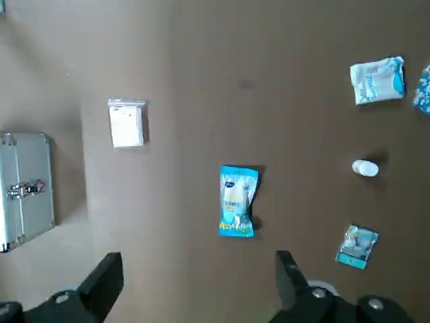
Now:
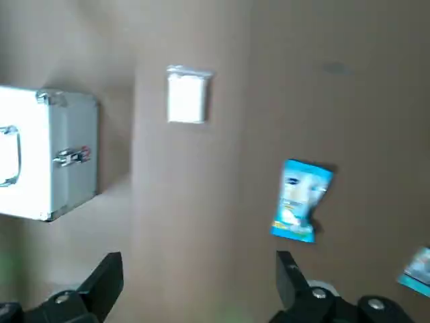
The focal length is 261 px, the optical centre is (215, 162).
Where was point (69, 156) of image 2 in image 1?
[22, 189]
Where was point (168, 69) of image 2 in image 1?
[108, 103]
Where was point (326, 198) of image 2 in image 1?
[259, 194]
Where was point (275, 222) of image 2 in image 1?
[221, 223]
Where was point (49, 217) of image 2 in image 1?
[5, 247]
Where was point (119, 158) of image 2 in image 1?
[74, 187]
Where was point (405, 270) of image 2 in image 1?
[340, 249]
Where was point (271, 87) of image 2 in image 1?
[196, 107]
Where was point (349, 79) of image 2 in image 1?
[258, 92]
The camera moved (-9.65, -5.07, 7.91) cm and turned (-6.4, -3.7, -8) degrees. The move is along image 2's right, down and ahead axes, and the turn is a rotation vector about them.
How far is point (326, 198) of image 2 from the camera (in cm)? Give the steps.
In image 1: (259, 194)
Lens distortion: small
With the camera's turn undone = (259, 194) rotated by (6.4, 3.7, 8) degrees = (273, 172)
Shift in x = 273 − 326 = -53 px
Pixels from centre = 273 − 215 = 58 px
Depth = (focal length × move right − pixels from centre × move ahead) ÷ shift = (261 × (-9.65) − 58 × 7.91) ÷ (-53) = (-2518.65 − 458.78) ÷ (-53) = -2977.43 ÷ (-53) = 56.2 cm
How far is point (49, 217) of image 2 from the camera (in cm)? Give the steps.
In image 1: (5, 247)
Lens distortion: small
With the camera's turn undone = (5, 247) rotated by (6.4, 3.7, 8) degrees = (29, 186)
Shift in y = 186 − 217 = -31 px
Pixels from centre = 186 − 162 = 24 px
Depth = (focal length × move down − pixels from centre × move ahead) ÷ shift = (261 × (-5.07) − 24 × 7.91) ÷ (-31) = (-1323.27 − 189.84) ÷ (-31) = -1513.11 ÷ (-31) = 48.8 cm
